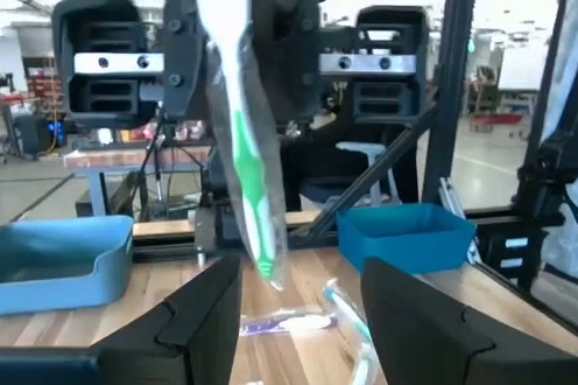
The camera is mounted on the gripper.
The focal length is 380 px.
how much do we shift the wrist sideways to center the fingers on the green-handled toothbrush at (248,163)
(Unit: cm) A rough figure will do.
left by 2 centimetres
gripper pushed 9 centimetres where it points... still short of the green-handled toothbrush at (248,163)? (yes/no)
no
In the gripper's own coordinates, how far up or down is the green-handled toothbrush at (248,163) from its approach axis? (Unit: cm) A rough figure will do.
up by 2 centimetres
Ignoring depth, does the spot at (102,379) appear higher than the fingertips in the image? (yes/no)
no
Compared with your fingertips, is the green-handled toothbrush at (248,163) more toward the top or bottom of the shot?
top
